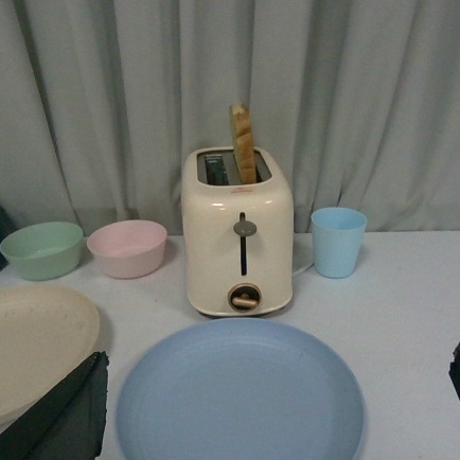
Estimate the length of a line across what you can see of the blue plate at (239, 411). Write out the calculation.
Physical span: about 22.1 cm
Opposite edges: (116, 413), (364, 413)
Span in the image = 364 - 116 = 248 px
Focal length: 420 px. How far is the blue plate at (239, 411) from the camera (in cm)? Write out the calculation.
Distance from the camera = focal length * physical span / span in the image = 420 * 22.1 / 248 = 37.4 cm
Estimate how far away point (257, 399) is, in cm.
40.7
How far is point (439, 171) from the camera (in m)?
0.64
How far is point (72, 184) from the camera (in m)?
0.66
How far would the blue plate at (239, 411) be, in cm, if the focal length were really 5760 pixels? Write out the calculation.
Distance from the camera = focal length * physical span / span in the image = 5760 * 22.1 / 248 = 513.3 cm
